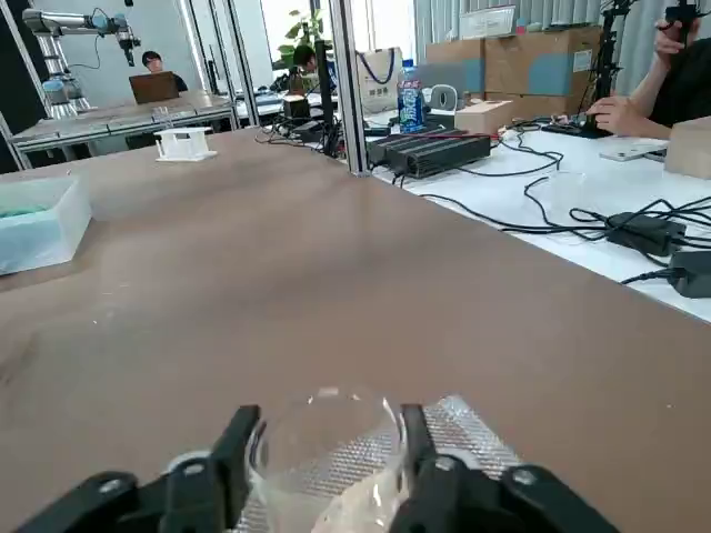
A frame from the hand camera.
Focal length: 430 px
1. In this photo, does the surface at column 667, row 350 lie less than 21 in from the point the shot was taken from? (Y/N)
Y.
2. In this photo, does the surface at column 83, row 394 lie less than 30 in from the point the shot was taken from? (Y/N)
Y.
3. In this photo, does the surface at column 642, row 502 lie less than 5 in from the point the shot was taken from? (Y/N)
N.
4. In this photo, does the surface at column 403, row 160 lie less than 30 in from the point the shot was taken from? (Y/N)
N.
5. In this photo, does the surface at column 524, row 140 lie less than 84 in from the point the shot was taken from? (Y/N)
Y.
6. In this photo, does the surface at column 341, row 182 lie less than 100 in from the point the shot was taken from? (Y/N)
Y.
